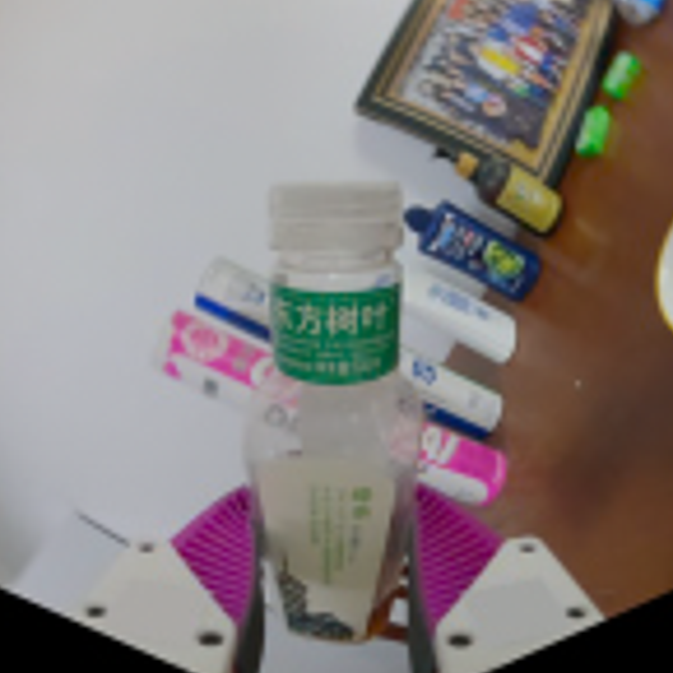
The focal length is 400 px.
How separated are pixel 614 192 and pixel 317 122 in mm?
486

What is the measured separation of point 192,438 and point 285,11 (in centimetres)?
90.4

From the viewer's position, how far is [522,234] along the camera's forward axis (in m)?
0.609

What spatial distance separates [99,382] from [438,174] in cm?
84.8

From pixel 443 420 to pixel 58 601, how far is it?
3.763 feet

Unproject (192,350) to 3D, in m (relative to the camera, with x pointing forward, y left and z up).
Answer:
(0.360, 0.133, -0.013)

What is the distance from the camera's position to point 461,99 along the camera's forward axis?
0.540 metres

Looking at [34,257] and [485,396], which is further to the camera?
[34,257]

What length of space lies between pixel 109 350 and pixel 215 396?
1.914 ft

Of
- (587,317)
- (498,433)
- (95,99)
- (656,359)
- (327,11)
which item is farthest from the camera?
(95,99)

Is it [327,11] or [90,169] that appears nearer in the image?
[327,11]

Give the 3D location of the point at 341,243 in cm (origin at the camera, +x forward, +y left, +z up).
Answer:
(8.9, -0.1, 2.1)

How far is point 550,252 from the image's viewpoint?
0.500 m

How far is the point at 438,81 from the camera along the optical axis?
0.540 meters

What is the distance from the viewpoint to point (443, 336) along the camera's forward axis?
0.730 m

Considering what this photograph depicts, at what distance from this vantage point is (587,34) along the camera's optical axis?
43.8 centimetres

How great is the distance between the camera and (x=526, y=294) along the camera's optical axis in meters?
0.520

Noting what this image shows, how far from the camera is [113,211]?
0.700 metres

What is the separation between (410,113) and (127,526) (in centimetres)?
125.6

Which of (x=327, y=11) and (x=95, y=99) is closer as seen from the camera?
(x=327, y=11)

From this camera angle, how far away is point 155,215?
700 millimetres

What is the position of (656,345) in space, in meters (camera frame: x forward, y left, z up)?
(0.252, -0.260, -0.009)

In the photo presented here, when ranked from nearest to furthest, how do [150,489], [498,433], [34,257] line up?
[498,433], [34,257], [150,489]
